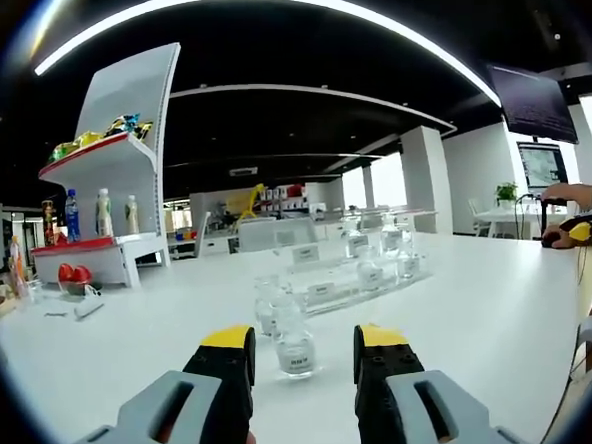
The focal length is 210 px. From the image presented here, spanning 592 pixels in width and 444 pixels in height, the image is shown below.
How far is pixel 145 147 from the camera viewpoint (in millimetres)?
689

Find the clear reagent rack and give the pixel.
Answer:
[348, 281]

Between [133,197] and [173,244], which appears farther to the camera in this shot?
[173,244]

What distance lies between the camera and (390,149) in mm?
4777

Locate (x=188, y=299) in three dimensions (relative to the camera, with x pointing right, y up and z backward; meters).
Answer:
(-0.262, -0.186, -0.442)

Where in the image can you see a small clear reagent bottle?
[296, 353]

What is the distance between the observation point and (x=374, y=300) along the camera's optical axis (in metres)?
0.361

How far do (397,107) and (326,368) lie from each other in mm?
3944

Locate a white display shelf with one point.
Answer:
(116, 181)

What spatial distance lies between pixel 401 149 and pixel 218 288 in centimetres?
513.1

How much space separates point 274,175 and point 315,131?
177.3cm

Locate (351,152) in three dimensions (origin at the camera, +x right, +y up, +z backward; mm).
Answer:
(1443, 1825, -5214)

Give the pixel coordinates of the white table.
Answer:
(476,311)

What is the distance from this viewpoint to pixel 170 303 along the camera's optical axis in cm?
41.4

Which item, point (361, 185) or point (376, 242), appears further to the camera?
point (361, 185)

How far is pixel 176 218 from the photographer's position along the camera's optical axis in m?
5.153

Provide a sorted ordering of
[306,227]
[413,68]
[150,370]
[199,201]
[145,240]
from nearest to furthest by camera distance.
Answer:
[150,370] → [145,240] → [306,227] → [413,68] → [199,201]

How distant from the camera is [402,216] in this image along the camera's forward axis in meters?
2.999

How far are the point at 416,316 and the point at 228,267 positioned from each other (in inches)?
26.96

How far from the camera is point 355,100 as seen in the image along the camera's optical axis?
9.932ft

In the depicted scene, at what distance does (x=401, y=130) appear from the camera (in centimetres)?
404.2
